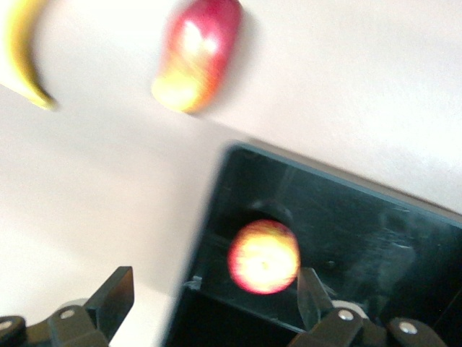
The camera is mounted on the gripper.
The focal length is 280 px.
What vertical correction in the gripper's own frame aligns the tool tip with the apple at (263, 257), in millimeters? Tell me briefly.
Shift 30mm down.
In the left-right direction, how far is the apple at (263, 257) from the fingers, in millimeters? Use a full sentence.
For the fingers to line up with the apple at (263, 257), the hand should shift 40mm right.
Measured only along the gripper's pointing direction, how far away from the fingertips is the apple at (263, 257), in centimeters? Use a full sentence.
For the fingertips to be even with the apple at (263, 257), the arm must advance 11.6cm.
